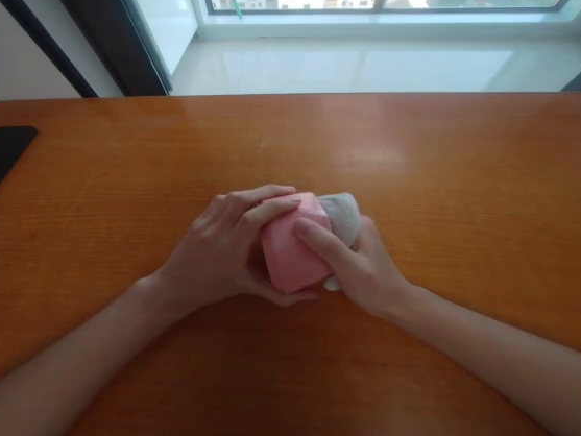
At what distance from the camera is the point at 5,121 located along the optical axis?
48.1 centimetres

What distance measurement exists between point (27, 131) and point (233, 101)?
0.346m

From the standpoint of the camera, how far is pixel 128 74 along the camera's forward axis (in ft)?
1.779

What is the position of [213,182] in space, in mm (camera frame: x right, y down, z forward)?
(-100, -61, 410)

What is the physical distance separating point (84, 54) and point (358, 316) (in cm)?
63.2

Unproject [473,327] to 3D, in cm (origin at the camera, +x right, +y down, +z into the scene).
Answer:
(13.4, 10.0, 28.2)

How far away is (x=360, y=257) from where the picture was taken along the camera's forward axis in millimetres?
264

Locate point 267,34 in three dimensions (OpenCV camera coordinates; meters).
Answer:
(-0.124, -1.393, 1.592)

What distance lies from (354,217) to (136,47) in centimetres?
54.6

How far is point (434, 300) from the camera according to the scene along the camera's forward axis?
0.295 meters

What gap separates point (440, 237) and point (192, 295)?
0.868 feet

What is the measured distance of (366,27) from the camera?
1.634 metres

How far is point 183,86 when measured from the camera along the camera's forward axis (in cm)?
197.1

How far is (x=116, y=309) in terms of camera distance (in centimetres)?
30.8

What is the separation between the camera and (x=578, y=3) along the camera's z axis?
1.456 meters

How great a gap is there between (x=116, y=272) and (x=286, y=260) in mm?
215

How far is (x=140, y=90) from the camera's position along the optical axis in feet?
1.934

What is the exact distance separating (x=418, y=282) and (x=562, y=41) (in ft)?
7.938
